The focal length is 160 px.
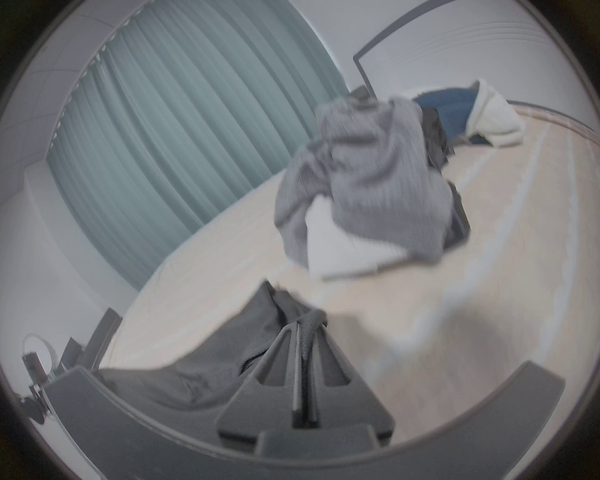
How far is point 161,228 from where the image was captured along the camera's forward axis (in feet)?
4.253

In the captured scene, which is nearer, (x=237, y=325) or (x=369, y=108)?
(x=369, y=108)

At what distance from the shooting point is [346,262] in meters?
0.127

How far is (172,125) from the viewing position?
89.8cm

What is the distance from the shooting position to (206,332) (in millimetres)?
186

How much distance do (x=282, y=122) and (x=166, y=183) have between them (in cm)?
111.0

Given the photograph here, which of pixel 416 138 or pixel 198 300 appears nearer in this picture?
pixel 416 138

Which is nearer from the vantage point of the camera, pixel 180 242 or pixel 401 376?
pixel 401 376

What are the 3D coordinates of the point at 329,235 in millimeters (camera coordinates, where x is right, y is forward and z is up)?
(27, 140, 5)

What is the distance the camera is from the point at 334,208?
0.130 metres

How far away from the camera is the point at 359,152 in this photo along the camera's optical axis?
120mm

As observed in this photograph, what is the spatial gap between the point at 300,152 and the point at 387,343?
0.238 metres

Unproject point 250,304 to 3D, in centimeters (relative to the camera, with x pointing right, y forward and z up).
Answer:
(-5.6, 17.7, -7.4)

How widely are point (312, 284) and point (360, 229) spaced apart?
3.20 inches

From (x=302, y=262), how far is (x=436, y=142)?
26.0 cm

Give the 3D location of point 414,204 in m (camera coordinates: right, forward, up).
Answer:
(0.071, 0.085, 0.022)

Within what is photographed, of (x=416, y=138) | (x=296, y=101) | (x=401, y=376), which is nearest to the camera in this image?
(x=401, y=376)

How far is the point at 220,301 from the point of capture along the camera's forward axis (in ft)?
0.747

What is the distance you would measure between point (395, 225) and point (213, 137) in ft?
4.645

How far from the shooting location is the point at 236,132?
3.421 feet

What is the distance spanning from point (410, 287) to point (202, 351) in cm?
23.1

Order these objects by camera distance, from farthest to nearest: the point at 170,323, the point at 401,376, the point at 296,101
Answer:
the point at 296,101 > the point at 170,323 > the point at 401,376

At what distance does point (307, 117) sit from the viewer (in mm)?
1101
